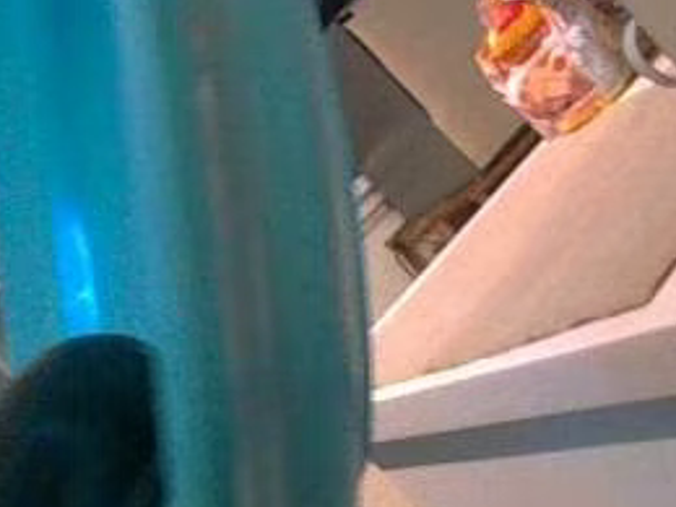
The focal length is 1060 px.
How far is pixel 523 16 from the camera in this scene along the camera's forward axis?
0.869 meters

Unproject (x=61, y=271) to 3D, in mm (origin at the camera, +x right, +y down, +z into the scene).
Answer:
(-61, 4, 232)

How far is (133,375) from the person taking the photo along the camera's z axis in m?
0.090

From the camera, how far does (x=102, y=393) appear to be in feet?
0.283

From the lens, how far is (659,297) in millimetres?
428

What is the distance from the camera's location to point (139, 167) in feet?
0.303

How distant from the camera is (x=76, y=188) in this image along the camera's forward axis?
0.229m

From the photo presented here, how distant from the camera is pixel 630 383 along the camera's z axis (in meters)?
0.446

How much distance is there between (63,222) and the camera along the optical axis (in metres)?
0.231

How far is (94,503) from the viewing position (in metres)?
0.078

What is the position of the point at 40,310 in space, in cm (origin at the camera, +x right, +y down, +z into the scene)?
(-6.7, 1.3, 23.8)

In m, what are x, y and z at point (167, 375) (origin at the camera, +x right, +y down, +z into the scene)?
(-0.015, 0.011, 0.090)
